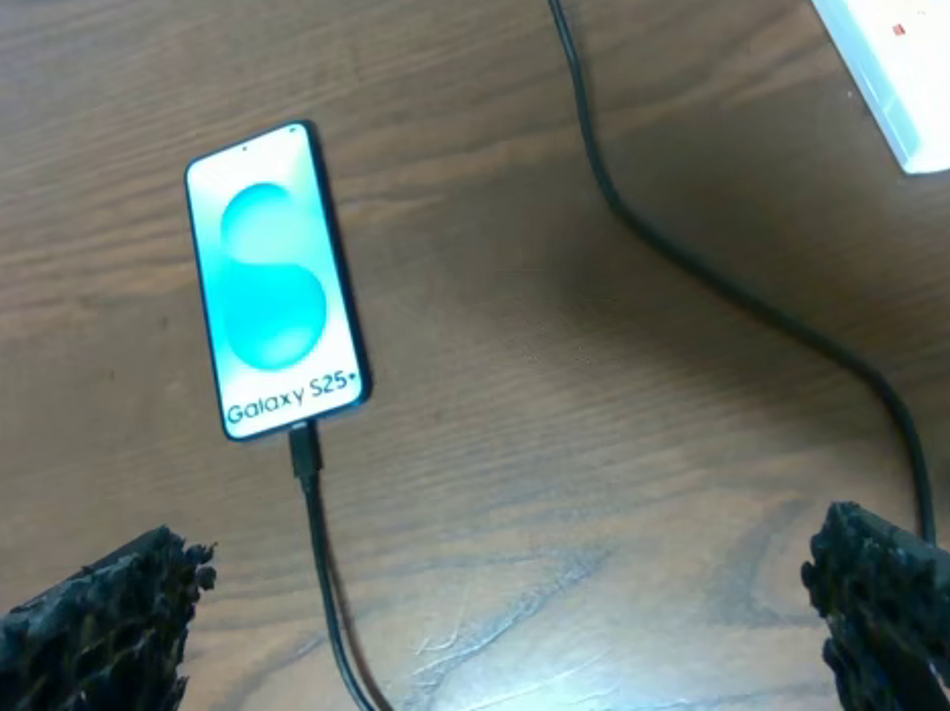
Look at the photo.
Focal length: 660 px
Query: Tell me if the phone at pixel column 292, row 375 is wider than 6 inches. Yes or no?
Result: no
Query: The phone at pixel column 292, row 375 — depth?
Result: Around 314 millimetres.
